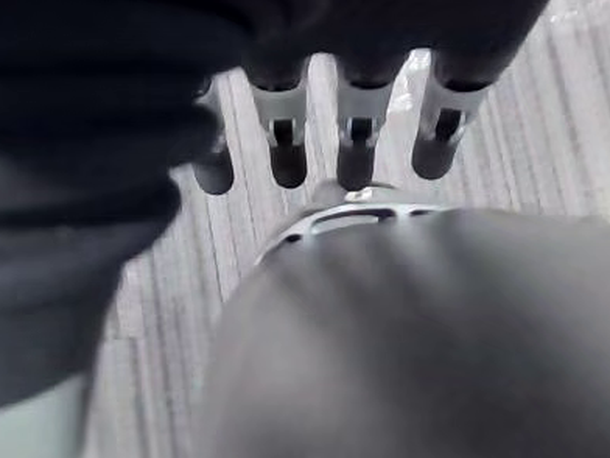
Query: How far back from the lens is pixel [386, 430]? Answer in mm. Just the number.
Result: 114
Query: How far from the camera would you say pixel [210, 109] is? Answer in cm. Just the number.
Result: 7.7
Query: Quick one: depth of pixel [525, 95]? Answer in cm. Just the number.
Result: 59.2
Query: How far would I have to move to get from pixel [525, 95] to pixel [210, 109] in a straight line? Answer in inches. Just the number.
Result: 23.7
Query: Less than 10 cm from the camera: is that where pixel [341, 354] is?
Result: no
